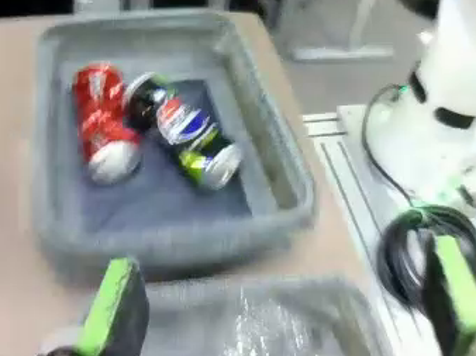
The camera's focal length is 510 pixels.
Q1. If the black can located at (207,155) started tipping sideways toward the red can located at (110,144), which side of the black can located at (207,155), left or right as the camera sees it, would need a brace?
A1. left

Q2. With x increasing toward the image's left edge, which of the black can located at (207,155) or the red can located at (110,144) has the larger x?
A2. the red can

